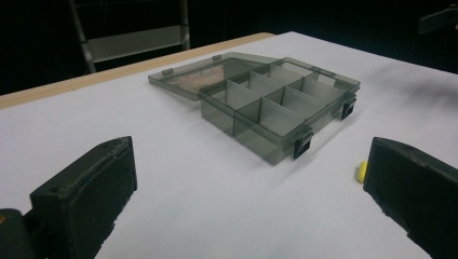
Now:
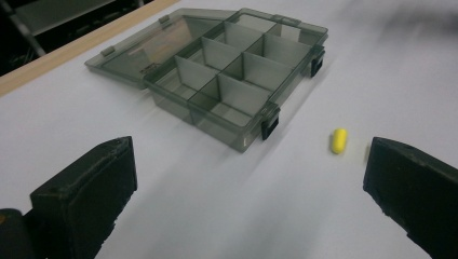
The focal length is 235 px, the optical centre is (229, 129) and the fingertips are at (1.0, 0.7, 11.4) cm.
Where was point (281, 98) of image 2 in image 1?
[315, 126]
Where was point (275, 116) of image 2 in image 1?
[308, 138]
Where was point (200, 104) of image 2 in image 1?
[247, 115]
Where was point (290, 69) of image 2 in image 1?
[325, 104]
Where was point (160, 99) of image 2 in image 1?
[208, 111]
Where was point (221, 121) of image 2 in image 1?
[263, 130]
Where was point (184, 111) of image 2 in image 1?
[227, 124]
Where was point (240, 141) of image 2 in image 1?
[275, 153]
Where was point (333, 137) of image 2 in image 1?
[359, 169]
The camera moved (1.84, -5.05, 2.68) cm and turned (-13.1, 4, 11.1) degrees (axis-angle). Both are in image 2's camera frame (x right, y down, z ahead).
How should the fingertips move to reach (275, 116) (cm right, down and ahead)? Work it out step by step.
Same point in image 1: (308, 138)
Lens distortion: small
Without the rotation = (308, 138) rotated by (13.1, -4, -11.1) degrees = (287, 70)
Parallax in y = 70 - 116 = -46 px
Pixels from centre = 70 - 129 = -59 px
Depth = (focal length * move down - pixels from centre * move ahead) / parallax = (235 * (-5.05) - (-59) * 2.68) / (-46) = (-1186.75 - (-158.12)) / (-46) = -1028.63 / (-46) = 22.4 cm
Right of the camera = (x - centre x) * depth / focal length = (275 - 229) * 22.4 / 235 = 4.4 cm
Down from the camera = (y - centre y) * depth / focal length = (116 - 129) * 22.4 / 235 = -1.2 cm
From the fingertips = (right, down, depth) - fingertips = (4.4, -1.2, 22.4) - (1.0, 0.7, 11.4) = (3.4, -1.9, 11.0) cm
Would closing now pinch that exact spot? no
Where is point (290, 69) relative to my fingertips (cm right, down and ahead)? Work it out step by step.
Same point in image 1: (325, 104)
Lens distortion: small
Without the rotation = (325, 104) rotated by (13.1, -4, -11.1) degrees = (299, 31)
Parallax in y = 31 - 69 = -38 px
Pixels from centre = 31 - 129 = -98 px
Depth = (focal length * move down - pixels from centre * move ahead) / parallax = (235 * (-5.05) - (-98) * 2.68) / (-38) = (-1186.75 - (-262.64)) / (-38) = -924.11 / (-38) = 24.3 cm
Right of the camera = (x - centre x) * depth / focal length = (290 - 229) * 24.3 / 235 = 6.3 cm
Down from the camera = (y - centre y) * depth / focal length = (69 - 129) * 24.3 / 235 = -6.2 cm
From the fingertips = (right, down, depth) - fingertips = (6.3, -6.2, 24.3) - (1.0, 0.7, 11.4) = (5.3, -6.9, 12.9) cm
Would closing now pinch that exact spot? no
